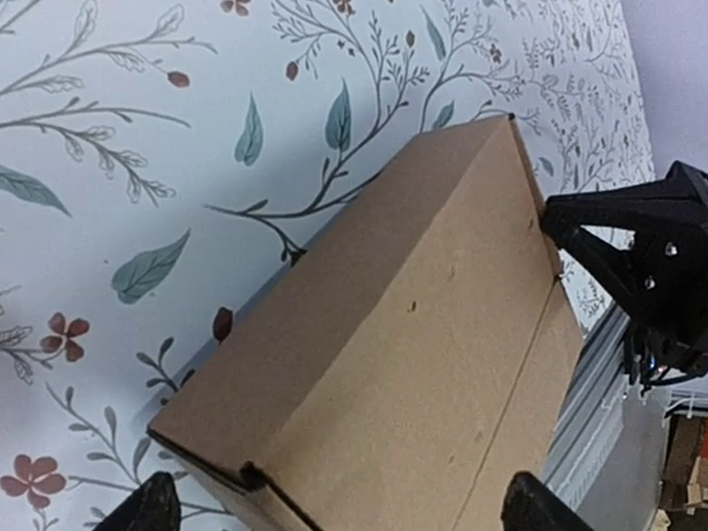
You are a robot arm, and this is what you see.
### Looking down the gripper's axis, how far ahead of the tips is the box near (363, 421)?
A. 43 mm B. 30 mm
B

